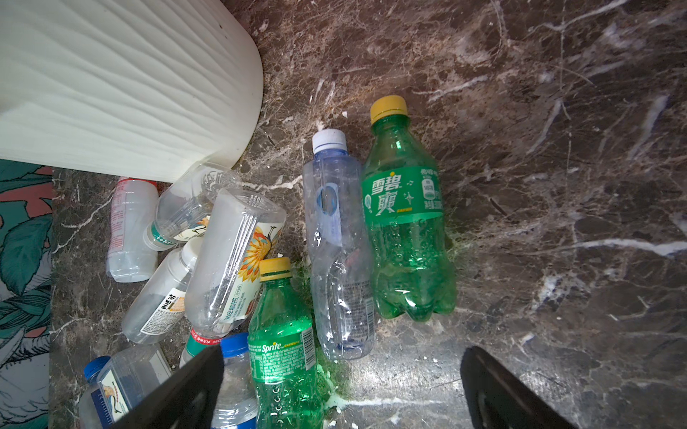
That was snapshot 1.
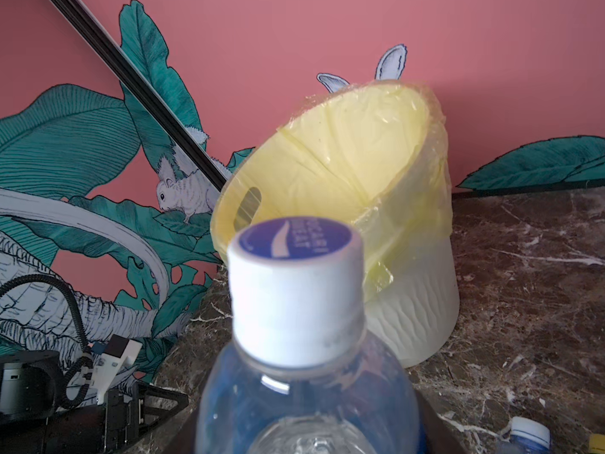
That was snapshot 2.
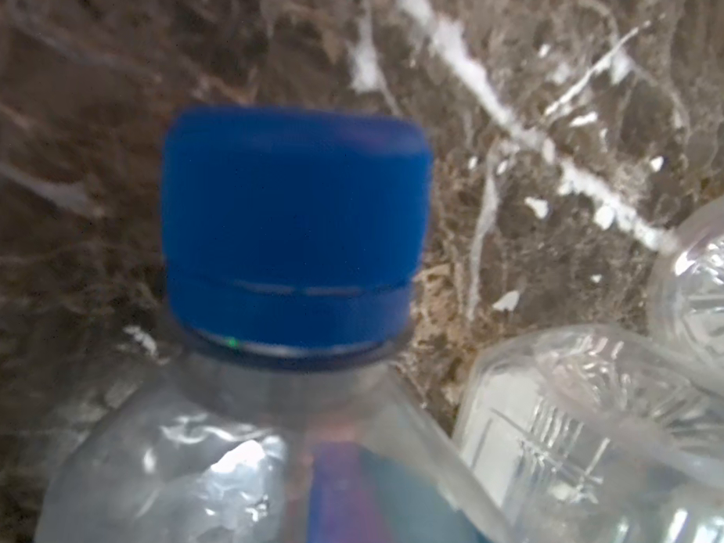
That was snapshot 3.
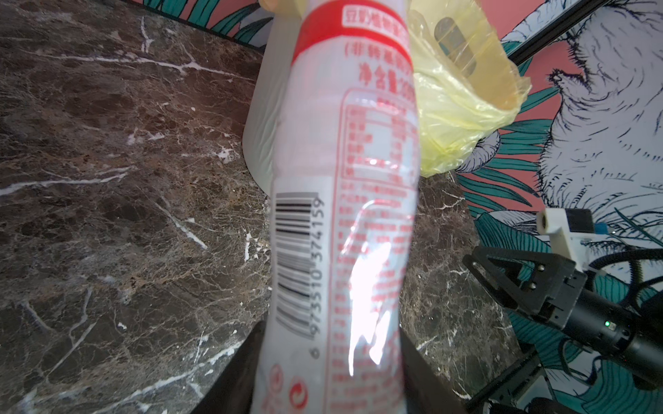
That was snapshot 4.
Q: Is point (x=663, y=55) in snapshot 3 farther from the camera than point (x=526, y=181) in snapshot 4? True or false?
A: False.
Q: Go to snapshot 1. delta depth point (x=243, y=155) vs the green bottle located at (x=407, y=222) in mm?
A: Roughly 150 mm.
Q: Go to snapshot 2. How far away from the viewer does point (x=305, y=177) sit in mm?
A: Roughly 452 mm.
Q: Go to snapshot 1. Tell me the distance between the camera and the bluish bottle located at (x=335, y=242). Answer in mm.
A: Roughly 197 mm.
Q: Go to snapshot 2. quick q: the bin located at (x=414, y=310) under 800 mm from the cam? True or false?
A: True.
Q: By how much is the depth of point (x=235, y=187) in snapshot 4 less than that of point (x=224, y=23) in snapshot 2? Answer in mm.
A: 187 mm.
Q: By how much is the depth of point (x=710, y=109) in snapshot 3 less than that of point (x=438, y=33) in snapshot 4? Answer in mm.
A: 163 mm.
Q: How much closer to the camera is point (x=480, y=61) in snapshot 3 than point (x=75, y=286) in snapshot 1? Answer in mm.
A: 365 mm.
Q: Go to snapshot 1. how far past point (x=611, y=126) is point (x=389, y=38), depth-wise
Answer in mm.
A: Roughly 74 mm.
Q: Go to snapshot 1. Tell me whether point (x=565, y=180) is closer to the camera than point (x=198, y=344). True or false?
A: True.
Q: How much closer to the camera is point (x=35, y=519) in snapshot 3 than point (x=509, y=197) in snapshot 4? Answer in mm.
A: 608 mm.
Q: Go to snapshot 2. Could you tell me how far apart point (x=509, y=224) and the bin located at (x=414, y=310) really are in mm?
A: Roughly 282 mm.
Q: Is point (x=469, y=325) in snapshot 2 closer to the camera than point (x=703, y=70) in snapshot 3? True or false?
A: False.
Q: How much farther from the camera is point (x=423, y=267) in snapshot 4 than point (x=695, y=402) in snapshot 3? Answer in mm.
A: 396 mm.
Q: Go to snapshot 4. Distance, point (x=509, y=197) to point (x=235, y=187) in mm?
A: Roughly 763 mm.
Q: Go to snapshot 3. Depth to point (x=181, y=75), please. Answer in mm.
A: Roughly 80 mm.
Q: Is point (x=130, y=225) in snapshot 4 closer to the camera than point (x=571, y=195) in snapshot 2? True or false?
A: True.
